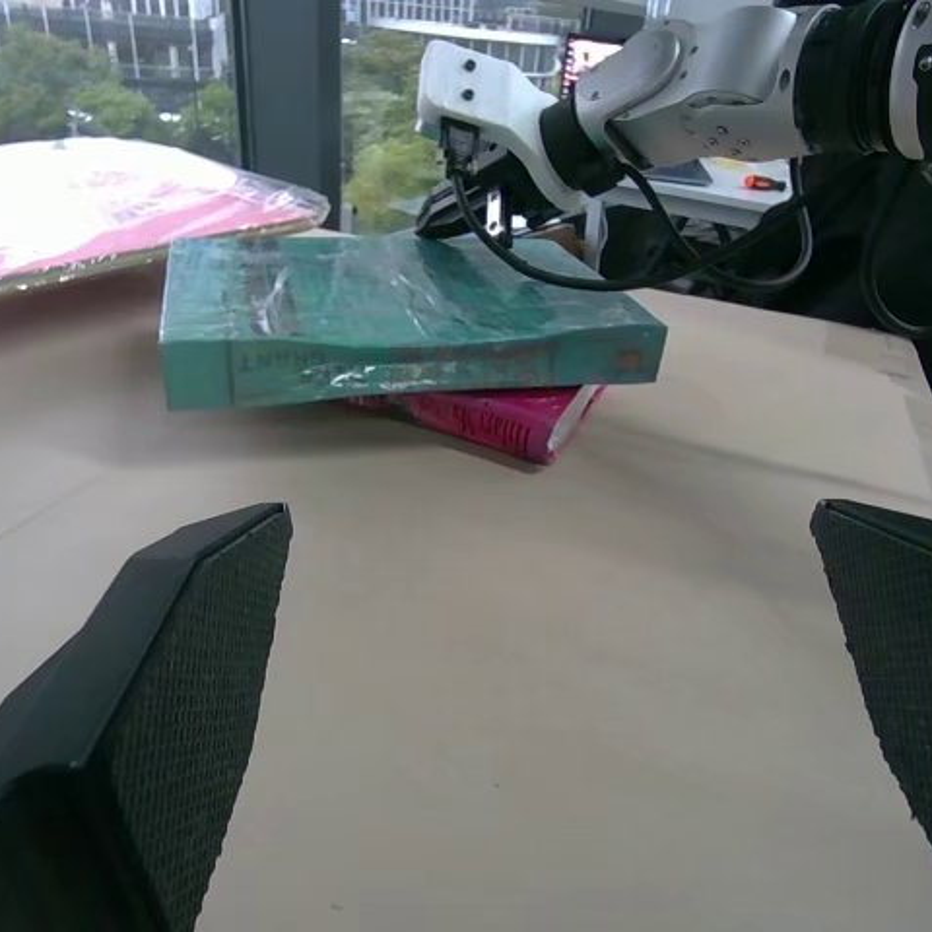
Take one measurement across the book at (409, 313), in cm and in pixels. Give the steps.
True size ≈ 23.3 cm
Edges: (160, 326), (637, 302)
Size in pixels = √((637 − 160)² + (326 − 302)²) = 478 px
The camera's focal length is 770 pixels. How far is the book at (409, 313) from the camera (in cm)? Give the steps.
Depth = focal length × true size ÷ size in pixels = 770 × 23.3 ÷ 478 = 37.5 cm
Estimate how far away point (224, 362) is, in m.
0.331
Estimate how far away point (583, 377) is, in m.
0.378
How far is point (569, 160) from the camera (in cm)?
39.1
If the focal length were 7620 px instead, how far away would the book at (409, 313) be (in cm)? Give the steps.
Depth = focal length × true size ÷ size in pixels = 7620 × 23.3 ÷ 478 = 371.4 cm
